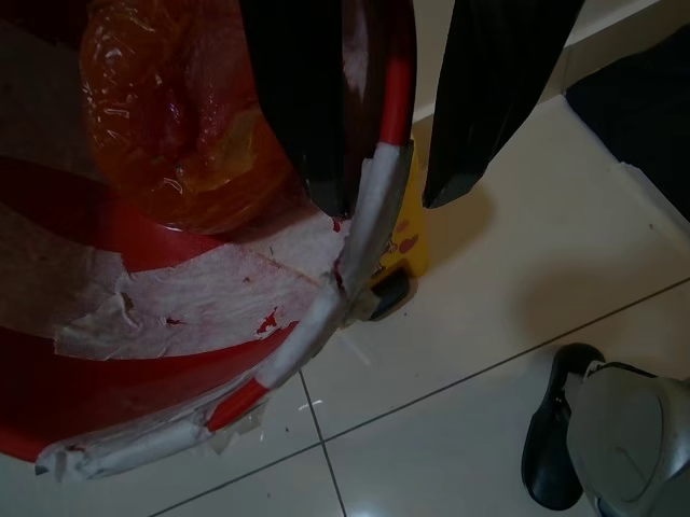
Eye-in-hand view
Who's closer to the camera, the orange plastic bag at (177, 120) or the red basket at (161, 344)?
It's the orange plastic bag.

Tell me how far into the scene point (616, 473) sits, measured from the camera. In cm, please.
About 26.3 centimetres from the camera.

Which is nearer to the camera, would you say: point (647, 195) or point (399, 16)?
Point (399, 16) is in front.

